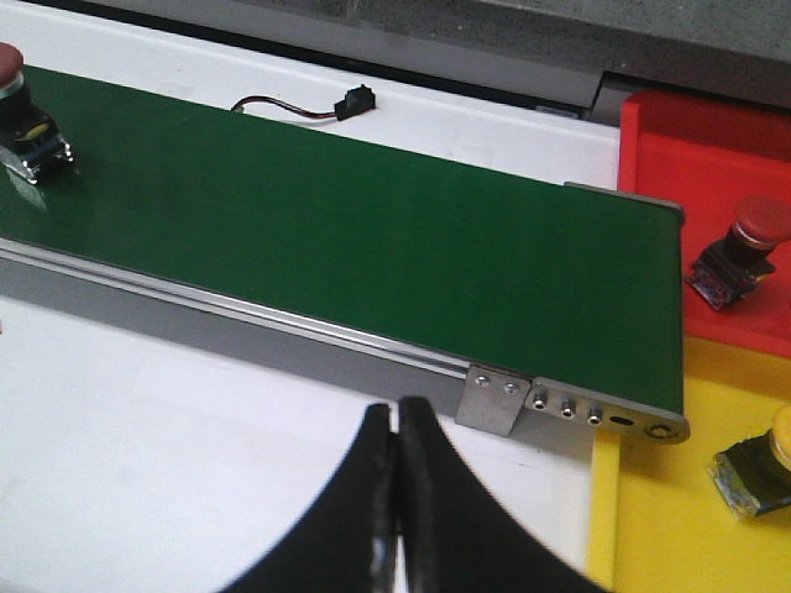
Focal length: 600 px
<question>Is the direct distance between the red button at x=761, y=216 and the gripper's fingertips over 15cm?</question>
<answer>yep</answer>
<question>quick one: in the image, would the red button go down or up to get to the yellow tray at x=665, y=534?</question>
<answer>down</answer>
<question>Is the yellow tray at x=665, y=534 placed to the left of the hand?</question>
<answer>nope</answer>
